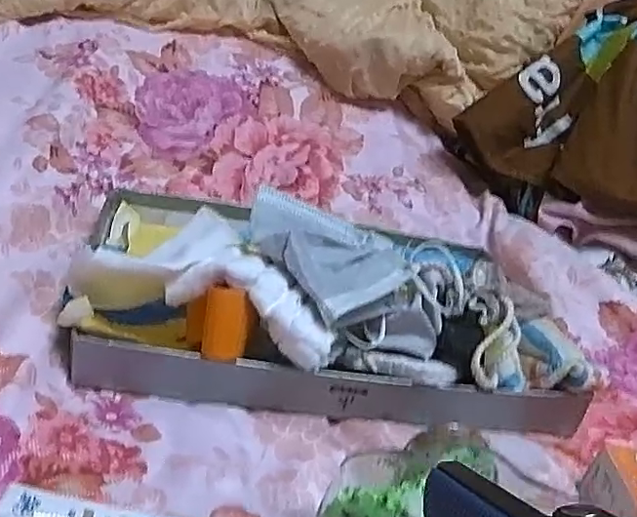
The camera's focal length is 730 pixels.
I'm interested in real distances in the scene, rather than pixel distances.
The distance from the point at (x=49, y=44) to the point at (x=610, y=307) is 23.6 inches.
The distance of the point at (x=604, y=181) from the point at (x=308, y=505) is about 19.3 inches.
Measured point to point, the point at (x=460, y=10) and the point at (x=385, y=80) are 8.1 inches apart.
